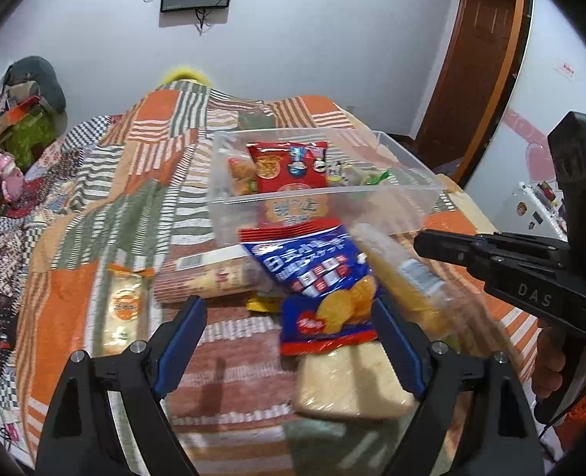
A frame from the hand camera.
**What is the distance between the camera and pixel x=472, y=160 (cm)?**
102.1

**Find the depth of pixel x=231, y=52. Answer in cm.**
111.4

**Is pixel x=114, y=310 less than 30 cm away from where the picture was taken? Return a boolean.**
true

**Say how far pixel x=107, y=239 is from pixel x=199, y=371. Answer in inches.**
7.4

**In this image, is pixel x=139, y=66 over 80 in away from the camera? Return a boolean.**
false

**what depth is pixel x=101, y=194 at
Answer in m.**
0.369

